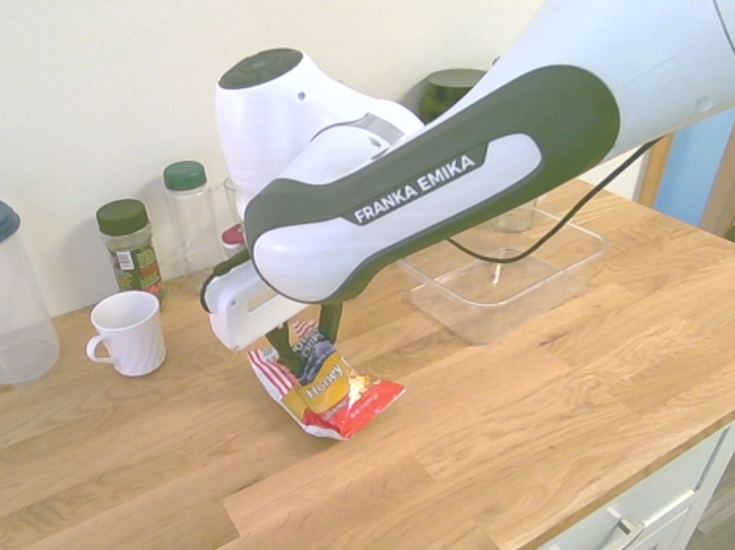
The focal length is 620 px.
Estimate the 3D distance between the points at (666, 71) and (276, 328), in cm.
42.6
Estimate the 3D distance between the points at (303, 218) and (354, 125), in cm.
10.4
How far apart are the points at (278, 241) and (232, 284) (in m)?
0.167
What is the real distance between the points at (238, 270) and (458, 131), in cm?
29.4
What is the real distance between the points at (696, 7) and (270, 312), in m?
0.420
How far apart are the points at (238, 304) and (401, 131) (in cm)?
21.9
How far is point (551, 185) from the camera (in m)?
0.326
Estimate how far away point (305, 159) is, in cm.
43.9
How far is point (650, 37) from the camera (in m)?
0.285
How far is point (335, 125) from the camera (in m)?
0.464
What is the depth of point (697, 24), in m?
0.275
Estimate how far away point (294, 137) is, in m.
0.480
